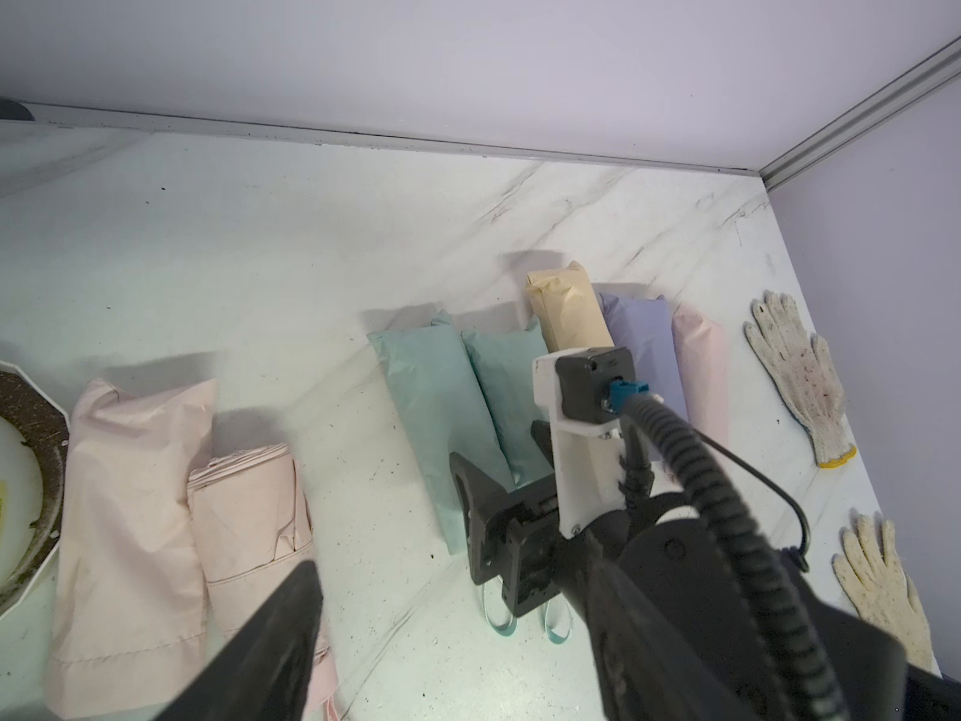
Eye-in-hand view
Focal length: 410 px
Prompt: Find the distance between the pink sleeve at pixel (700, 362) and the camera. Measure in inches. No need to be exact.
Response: I'd estimate 17 inches.

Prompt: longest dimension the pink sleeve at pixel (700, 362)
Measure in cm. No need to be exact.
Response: Around 13 centimeters long.

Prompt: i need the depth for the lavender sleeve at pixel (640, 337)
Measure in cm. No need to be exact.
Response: 42 centimeters.

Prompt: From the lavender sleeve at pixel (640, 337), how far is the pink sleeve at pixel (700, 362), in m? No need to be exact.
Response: I get 0.07 meters.

